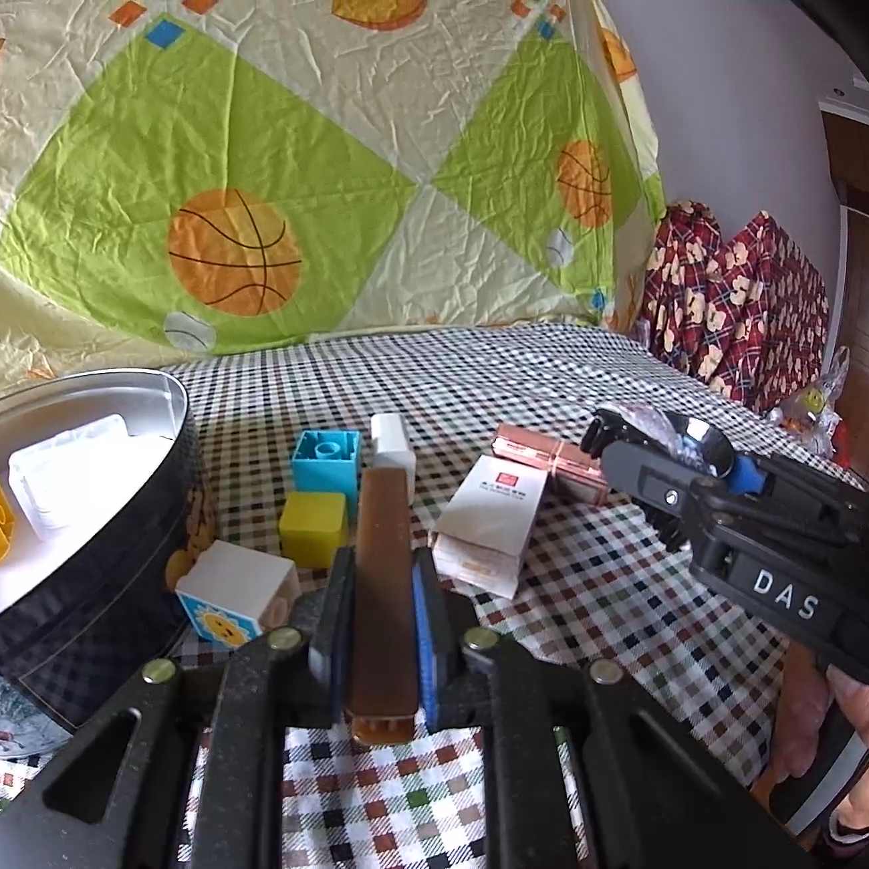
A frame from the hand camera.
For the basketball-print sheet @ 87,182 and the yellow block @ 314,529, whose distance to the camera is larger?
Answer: basketball-print sheet
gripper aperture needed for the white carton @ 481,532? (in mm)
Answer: 41
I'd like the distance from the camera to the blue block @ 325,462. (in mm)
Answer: 194
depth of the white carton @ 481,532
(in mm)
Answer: 173
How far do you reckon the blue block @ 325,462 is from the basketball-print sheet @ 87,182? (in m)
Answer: 0.432
